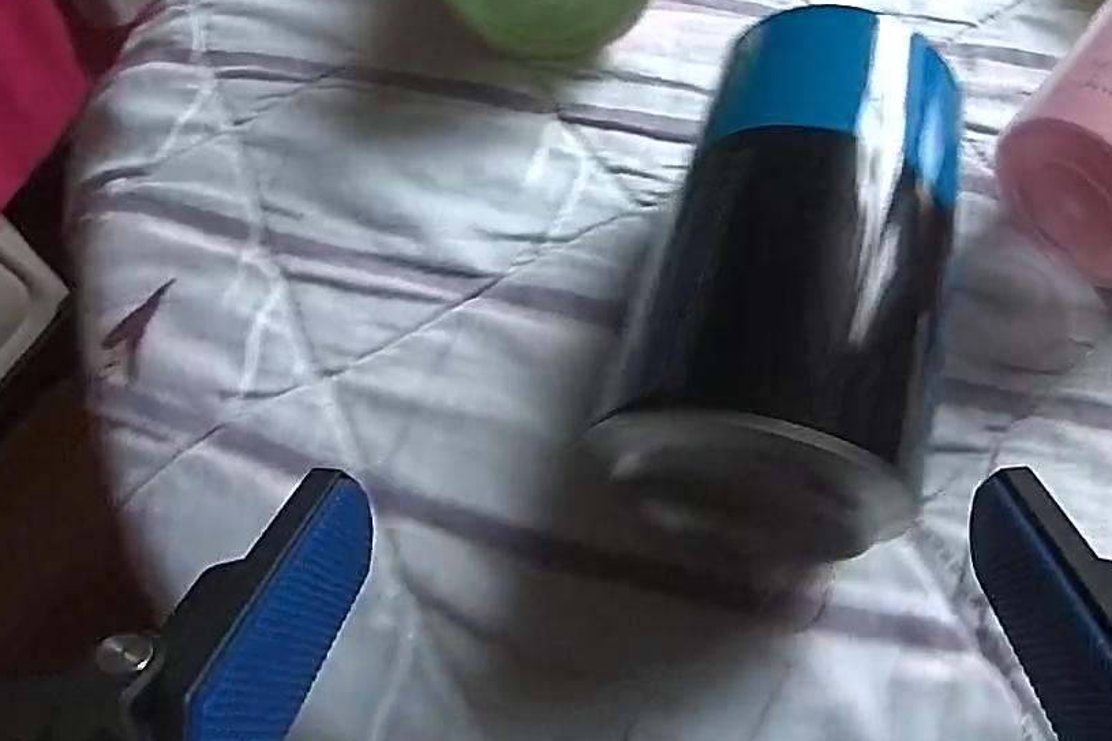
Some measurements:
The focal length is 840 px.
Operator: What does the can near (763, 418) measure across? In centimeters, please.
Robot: approx. 5.6 cm
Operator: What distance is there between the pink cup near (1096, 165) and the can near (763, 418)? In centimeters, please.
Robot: approx. 11.0 cm
